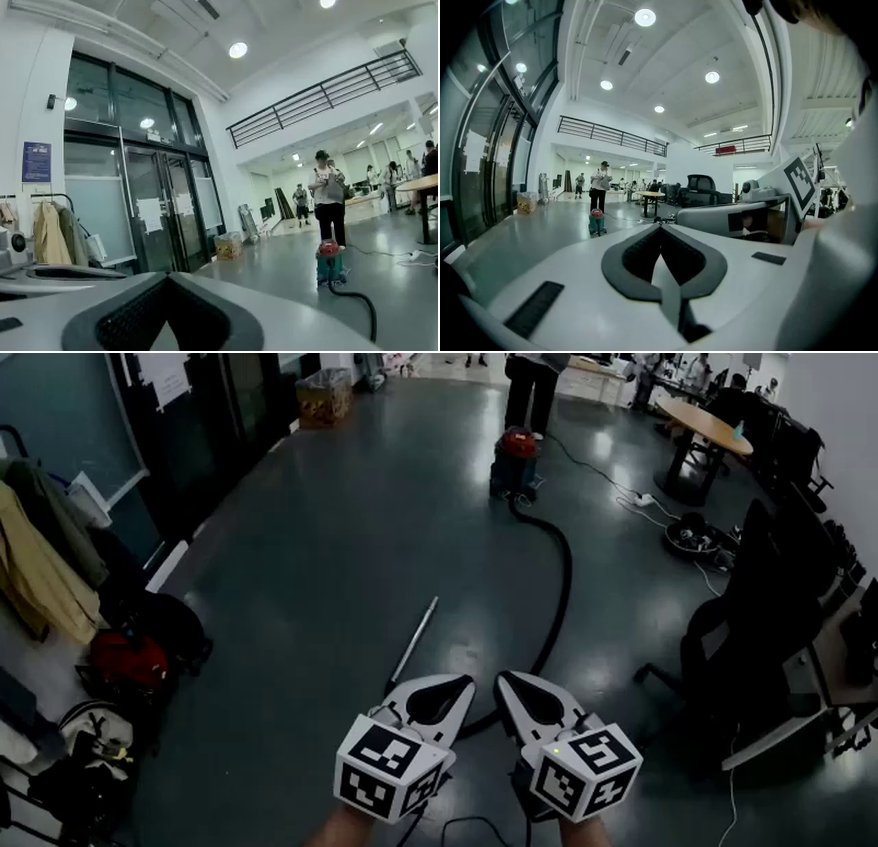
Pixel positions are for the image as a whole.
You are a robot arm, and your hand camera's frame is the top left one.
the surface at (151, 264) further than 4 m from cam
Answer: no
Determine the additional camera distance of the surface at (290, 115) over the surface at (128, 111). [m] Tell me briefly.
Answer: Something like 2.02 m.
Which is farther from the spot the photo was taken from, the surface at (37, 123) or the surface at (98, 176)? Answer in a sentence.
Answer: My answer is the surface at (98, 176).
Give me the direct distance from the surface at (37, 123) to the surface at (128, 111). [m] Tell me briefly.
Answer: Roughly 1.88 m.
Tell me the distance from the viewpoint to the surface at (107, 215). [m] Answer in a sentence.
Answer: Its depth is about 1.89 m.
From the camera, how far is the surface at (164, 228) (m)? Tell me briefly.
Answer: Somewhere near 2.66 m.
